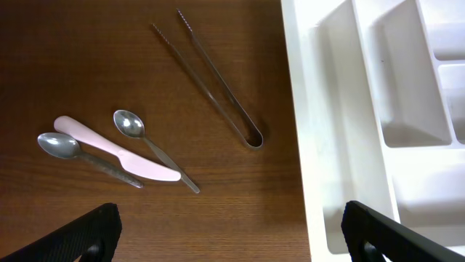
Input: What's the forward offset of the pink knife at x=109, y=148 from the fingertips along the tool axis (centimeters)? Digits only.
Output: 18.0
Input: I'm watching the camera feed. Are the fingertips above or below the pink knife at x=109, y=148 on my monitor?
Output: below
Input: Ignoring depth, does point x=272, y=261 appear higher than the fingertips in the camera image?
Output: no
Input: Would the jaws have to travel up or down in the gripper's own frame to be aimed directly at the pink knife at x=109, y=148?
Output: down
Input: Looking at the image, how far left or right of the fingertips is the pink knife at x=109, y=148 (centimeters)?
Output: 15.3 left
